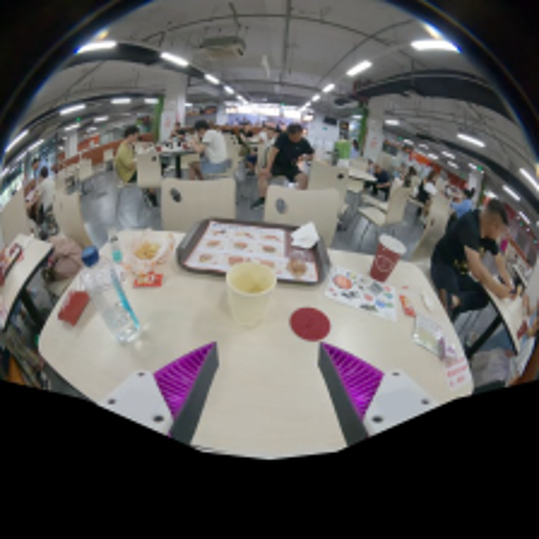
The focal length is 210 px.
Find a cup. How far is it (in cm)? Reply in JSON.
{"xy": [249, 285], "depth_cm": 43.3}
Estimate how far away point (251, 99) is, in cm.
543.9
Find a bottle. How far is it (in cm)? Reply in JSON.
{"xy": [102, 282], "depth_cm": 24.1}
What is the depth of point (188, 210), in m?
0.86
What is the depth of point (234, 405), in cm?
28.3
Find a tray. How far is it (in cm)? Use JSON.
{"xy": [318, 256], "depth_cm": 60.6}
